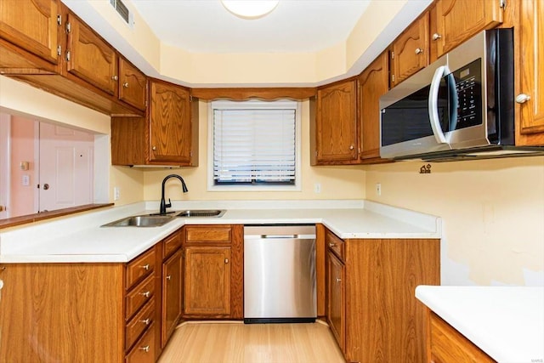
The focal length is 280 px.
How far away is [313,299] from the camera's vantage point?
243 centimetres

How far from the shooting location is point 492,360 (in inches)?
27.3

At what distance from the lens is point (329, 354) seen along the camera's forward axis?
2047 mm

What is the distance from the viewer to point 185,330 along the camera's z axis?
2.36 meters

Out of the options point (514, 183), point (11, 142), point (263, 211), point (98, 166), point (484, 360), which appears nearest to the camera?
point (484, 360)

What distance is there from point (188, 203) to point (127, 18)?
1.75 meters

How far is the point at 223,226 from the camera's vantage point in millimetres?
2426

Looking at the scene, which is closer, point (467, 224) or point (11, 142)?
point (467, 224)

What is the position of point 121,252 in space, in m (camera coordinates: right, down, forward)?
(-0.74, 0.35, 1.39)

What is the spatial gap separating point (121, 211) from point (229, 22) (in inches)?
70.4

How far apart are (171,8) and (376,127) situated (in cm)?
163

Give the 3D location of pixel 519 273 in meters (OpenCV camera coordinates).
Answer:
(1.06, 0.39, 1.22)

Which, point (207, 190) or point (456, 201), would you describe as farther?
point (207, 190)

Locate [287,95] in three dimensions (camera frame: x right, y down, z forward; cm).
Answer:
(15, -81, 268)

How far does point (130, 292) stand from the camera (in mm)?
1459

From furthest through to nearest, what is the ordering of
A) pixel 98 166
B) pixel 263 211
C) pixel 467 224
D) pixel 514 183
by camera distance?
1. pixel 263 211
2. pixel 98 166
3. pixel 467 224
4. pixel 514 183

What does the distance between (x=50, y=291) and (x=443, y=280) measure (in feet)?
7.10

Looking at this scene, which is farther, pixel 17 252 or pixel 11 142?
pixel 11 142

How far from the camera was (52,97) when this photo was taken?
1.69 metres

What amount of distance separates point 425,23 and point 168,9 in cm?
159

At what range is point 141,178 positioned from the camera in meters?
2.94

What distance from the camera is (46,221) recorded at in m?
1.67

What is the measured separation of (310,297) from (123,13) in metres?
2.46
